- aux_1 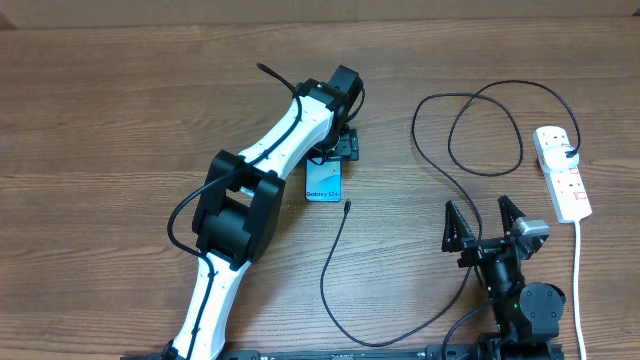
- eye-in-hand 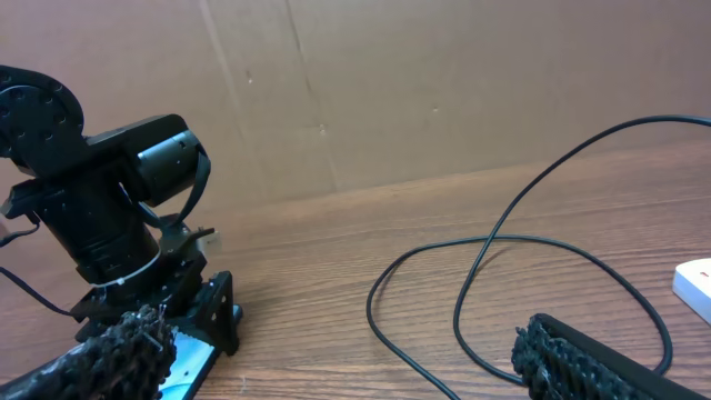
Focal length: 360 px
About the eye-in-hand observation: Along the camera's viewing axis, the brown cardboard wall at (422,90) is 567 mm out.
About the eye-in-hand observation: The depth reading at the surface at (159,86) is 635 mm.
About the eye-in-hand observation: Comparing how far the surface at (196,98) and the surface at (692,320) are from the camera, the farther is the surface at (196,98).
